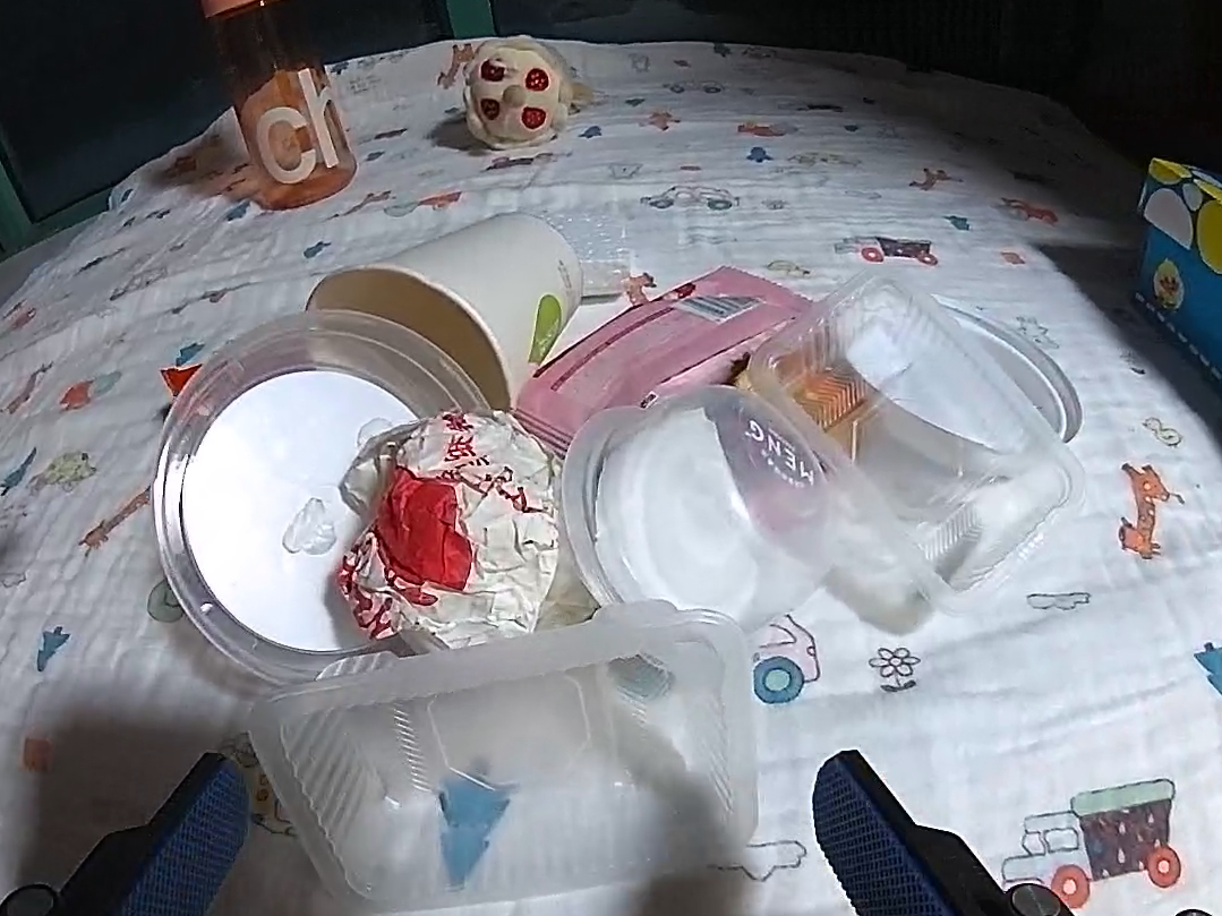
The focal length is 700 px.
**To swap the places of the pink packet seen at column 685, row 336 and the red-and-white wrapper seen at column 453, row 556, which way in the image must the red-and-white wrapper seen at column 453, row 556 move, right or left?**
right

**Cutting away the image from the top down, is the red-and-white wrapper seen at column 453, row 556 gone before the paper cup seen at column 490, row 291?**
no

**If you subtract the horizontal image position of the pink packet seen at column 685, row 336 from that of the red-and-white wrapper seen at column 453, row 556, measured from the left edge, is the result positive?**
no

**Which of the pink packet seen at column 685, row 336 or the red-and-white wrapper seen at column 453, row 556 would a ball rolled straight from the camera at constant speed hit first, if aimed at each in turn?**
the red-and-white wrapper

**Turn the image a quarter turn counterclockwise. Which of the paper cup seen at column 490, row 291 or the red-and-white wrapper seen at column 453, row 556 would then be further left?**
the paper cup

